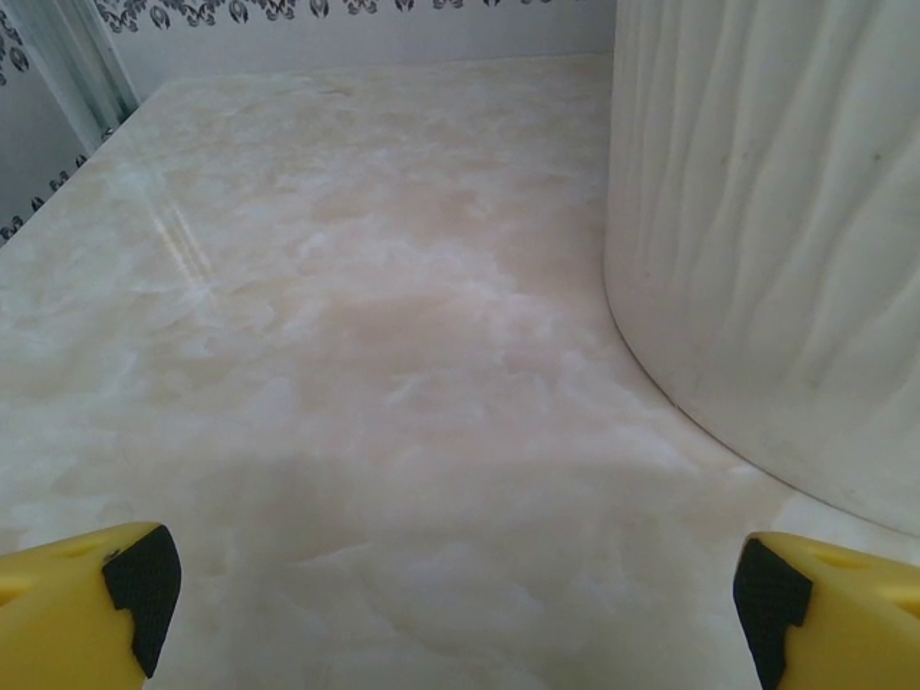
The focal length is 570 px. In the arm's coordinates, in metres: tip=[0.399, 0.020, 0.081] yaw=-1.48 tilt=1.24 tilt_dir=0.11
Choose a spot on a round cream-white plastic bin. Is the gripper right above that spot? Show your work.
Round cream-white plastic bin: pixel (762, 259)
Spot straight below the gripper: (469, 675)
Gap right in the image ≈ 0.070 m
Gap up in the image ≈ 0.063 m
Image right, in the arm's axes = (cos(yaw), sin(yaw)) = (cos(-1.48), sin(-1.48)) = (0.091, -0.996)
Image up, in the arm's axes = (-sin(yaw), cos(yaw)) = (0.996, 0.091)
Move = gap right * image right + gap up * image up = 0.070 * (0.091, -0.996) + 0.063 * (0.996, 0.091) = (0.069, -0.064) m
Target = tip + move = (0.399, 0.020) + (0.069, -0.064) = (0.468, -0.044) m
Distance to move = sqrt(0.069^2 + (-0.064)^2) = 0.094 m
Lined up (within 0.02 m)? 0.094 >= 0.02, so no
